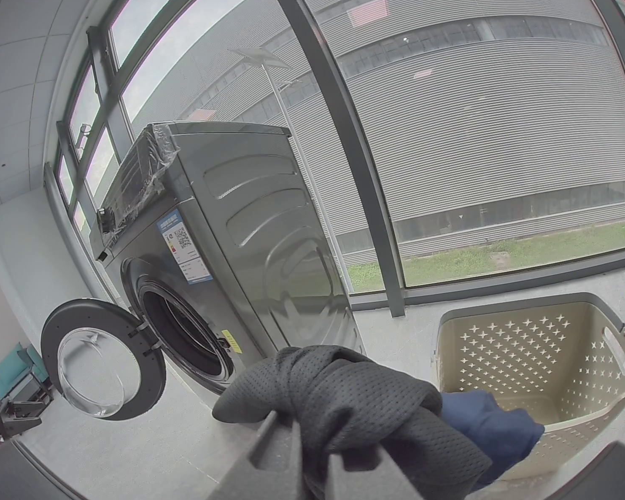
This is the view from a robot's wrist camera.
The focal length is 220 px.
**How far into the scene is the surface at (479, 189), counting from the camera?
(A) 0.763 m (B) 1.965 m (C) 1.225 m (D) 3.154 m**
A

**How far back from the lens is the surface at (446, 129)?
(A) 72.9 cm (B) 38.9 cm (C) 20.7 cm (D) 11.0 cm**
A

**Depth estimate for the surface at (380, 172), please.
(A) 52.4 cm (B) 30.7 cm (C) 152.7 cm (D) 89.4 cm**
D

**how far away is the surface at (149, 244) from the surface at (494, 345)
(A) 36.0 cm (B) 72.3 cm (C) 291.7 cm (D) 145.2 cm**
B

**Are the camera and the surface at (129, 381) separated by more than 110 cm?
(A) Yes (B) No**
B

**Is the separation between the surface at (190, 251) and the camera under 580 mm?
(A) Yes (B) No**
A

